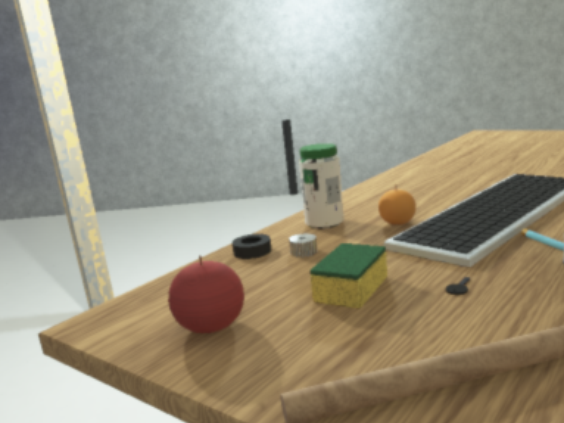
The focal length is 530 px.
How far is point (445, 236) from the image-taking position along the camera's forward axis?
2.355 feet

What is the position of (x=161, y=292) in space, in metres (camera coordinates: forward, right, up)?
(0.687, -0.154, -0.104)

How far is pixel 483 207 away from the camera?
0.825 metres

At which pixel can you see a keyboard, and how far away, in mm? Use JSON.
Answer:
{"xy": [482, 220], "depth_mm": 765}

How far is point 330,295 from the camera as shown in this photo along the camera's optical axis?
0.591 metres

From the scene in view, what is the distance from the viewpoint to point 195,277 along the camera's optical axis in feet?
1.768

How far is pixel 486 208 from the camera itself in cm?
81.6

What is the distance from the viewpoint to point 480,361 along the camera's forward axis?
1.382 feet

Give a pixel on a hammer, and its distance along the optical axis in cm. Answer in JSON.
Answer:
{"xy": [498, 358], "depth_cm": 42.4}

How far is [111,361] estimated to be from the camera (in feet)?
1.749

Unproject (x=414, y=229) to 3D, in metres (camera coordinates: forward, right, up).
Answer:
(0.761, 0.192, -0.026)

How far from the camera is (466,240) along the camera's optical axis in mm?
695
